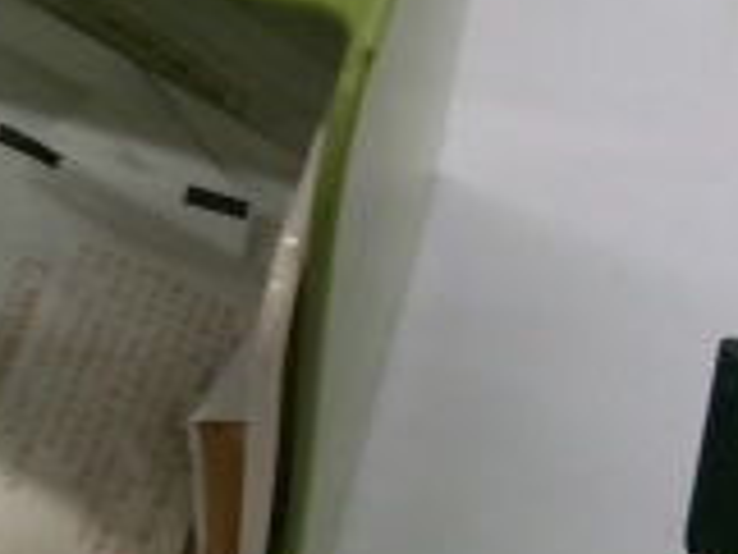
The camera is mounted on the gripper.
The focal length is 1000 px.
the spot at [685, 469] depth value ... 20.7 cm
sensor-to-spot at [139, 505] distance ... 12.0 cm
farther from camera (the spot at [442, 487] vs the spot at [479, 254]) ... The spot at [479, 254]
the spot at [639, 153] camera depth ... 26.3 cm
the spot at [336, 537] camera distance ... 18.7 cm
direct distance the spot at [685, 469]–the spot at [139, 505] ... 12.5 cm
